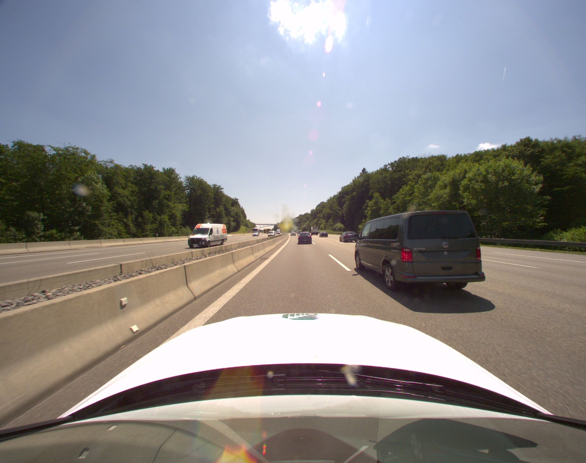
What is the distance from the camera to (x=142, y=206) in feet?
242

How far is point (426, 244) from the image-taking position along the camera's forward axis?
155 inches

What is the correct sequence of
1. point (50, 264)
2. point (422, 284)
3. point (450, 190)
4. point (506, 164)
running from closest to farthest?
point (422, 284)
point (50, 264)
point (506, 164)
point (450, 190)

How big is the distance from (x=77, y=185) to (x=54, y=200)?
25.7ft

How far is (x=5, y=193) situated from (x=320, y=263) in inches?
2919

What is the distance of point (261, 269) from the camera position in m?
9.07

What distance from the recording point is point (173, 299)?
434 cm

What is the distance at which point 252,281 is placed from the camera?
22.7 ft

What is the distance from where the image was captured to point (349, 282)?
6.53 meters

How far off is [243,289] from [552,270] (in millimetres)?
10507

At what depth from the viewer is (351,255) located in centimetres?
1356

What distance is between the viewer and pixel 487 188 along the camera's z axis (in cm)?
2466

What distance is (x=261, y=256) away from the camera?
13.9 metres

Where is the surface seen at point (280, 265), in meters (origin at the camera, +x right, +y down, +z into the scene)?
(-0.76, 1.61, 10.09)

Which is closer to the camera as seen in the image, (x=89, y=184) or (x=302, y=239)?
(x=302, y=239)

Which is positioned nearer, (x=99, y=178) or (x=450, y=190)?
(x=450, y=190)

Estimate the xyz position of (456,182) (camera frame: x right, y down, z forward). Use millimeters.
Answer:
(24044, -7074, 33127)

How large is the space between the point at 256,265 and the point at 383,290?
6.13 metres

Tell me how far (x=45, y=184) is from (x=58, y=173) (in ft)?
11.4

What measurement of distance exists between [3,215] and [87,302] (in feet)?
213

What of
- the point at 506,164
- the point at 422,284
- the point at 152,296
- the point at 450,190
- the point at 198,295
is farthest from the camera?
the point at 450,190

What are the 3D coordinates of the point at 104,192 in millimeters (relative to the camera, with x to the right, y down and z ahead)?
(-46660, -8910, 53201)
